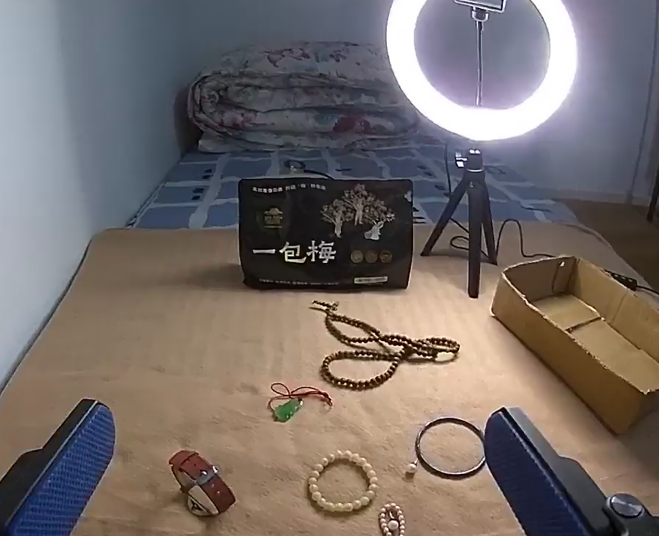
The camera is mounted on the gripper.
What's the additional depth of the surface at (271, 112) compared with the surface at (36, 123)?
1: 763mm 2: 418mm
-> 1
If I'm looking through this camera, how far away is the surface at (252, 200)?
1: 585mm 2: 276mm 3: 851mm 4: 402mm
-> 1
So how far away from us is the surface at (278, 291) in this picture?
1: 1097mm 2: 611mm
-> 2
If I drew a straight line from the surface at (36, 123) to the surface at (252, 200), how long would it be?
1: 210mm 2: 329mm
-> 2
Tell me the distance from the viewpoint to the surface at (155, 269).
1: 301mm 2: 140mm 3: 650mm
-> 3
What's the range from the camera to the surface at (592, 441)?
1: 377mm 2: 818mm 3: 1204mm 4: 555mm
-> 1
